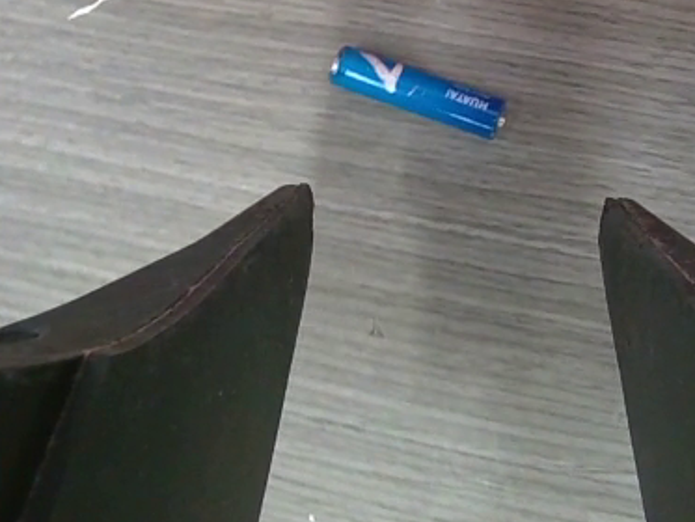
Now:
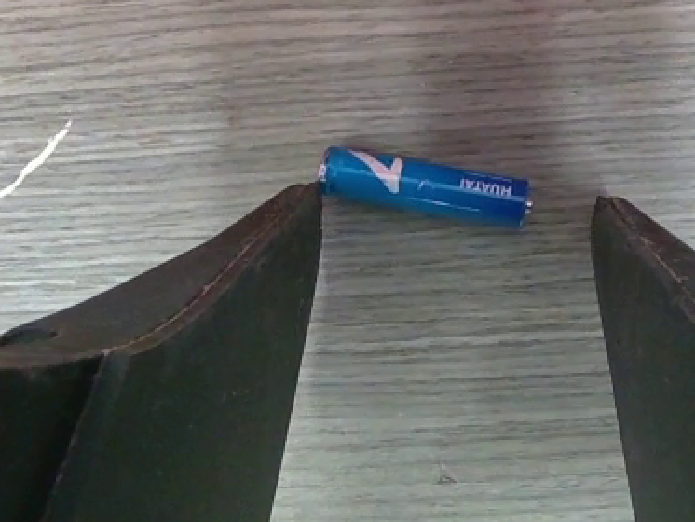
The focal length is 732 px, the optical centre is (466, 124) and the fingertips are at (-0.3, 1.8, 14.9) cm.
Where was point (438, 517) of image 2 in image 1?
[362, 361]
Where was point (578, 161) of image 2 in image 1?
[551, 95]
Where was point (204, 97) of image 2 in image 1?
out of view
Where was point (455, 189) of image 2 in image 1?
[441, 97]
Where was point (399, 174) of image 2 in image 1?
[398, 76]
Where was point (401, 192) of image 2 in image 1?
[396, 93]
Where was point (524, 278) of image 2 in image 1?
[481, 182]
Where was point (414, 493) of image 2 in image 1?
[348, 336]
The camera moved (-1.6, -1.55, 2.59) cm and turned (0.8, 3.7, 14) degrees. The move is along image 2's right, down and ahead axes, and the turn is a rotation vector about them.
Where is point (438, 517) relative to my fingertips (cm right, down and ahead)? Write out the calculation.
In image 1: (362, 361)
Lens distortion: small
With the camera's turn undone = (362, 361) rotated by (-0.8, -3.7, -14) degrees = (376, 399)
Parallax in y = 399 - 517 = -118 px
Pixels from centre = 399 - 124 = 275 px
Depth = (focal length × move down - pixels from centre × move ahead) / parallax = (732 × (-1.55) - 275 × 2.59) / (-118) = (-1134.6 - 712.25) / (-118) = -1846.85 / (-118) = 15.7 cm
Right of the camera = (x - centre x) × depth / focal length = (438 - 466) × 15.7 / 732 = -0.6 cm
Down from the camera = (y - centre y) × depth / focal length = (517 - 124) × 15.7 / 732 = 8.4 cm
From the fingertips = (right, down, depth) - fingertips = (-0.6, 8.4, 15.7) - (-0.3, 1.8, 14.9) = (-0.3, 6.6, 0.8) cm
Between the fingers? no
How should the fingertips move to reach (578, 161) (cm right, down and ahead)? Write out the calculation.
In image 1: (551, 95)
Lens distortion: small
With the camera's turn undone = (551, 95) rotated by (-0.8, -3.7, -14) degrees = (496, 91)
Parallax in x = 496 - 578 = -82 px
Pixels from centre = 496 - 466 = 30 px
Depth = (focal length × move right - pixels from centre × move ahead) / parallax = (732 × (-1.6) - 30 × 2.59) / (-82) = (-1171.2 - 77.7) / (-82) = -1248.9 / (-82) = 15.2 cm
Right of the camera = (x - centre x) × depth / focal length = (578 - 466) × 15.2 / 732 = 2.3 cm
Down from the camera = (y - centre y) × depth / focal length = (161 - 124) × 15.2 / 732 = 0.8 cm
From the fingertips = (right, down, depth) - fingertips = (2.3, 0.8, 15.2) - (-0.3, 1.8, 14.9) = (2.6, -1.0, 0.3) cm
Between the fingers? maybe
